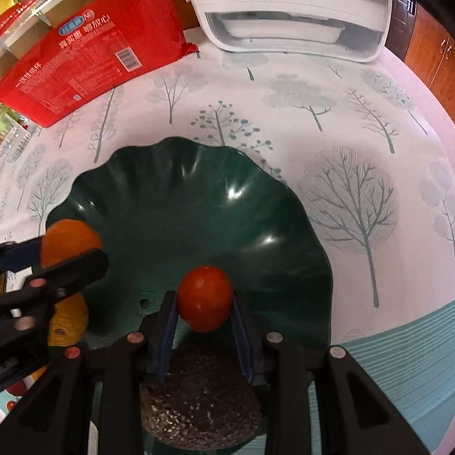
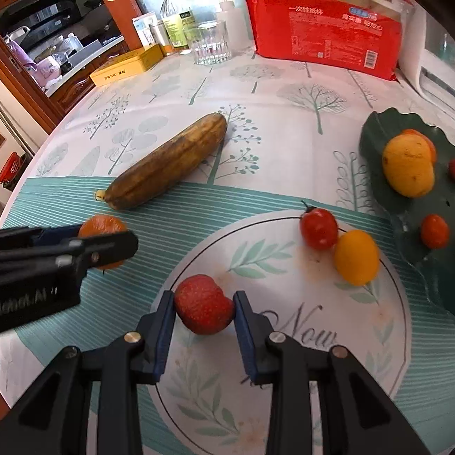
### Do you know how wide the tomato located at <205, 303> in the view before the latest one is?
30 millimetres.

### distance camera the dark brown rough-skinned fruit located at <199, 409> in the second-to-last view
73 millimetres.

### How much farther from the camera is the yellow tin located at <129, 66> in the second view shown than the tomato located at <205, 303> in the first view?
252 millimetres.

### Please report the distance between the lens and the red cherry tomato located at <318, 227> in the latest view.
124 millimetres.

